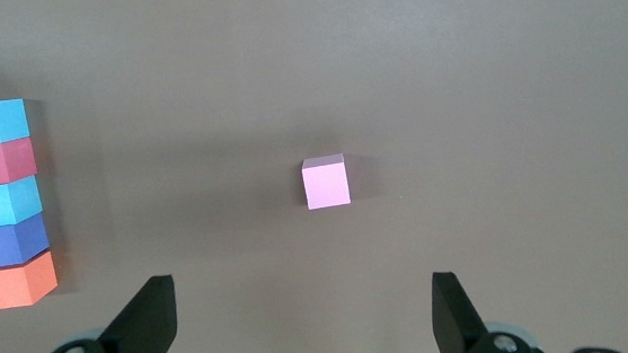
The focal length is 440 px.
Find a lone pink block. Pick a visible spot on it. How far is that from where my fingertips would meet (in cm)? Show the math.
Where the fingertips would meet: at (304, 281), depth ≈ 16.4 cm
Lone pink block: at (325, 182), depth ≈ 61.1 cm
Forward = object depth - fingertip depth = 61.1 - 16.4 = 44.7 cm
Right of the fingertips ≈ 0.0 cm
Down from the fingertips ≈ 2.4 cm
Straight-line distance = √(forward² + right² + down²) = √(44.7² + 0.0² + 2.4²) = 44.8 cm
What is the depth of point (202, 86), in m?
0.658
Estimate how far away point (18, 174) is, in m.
0.643
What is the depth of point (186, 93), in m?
0.660
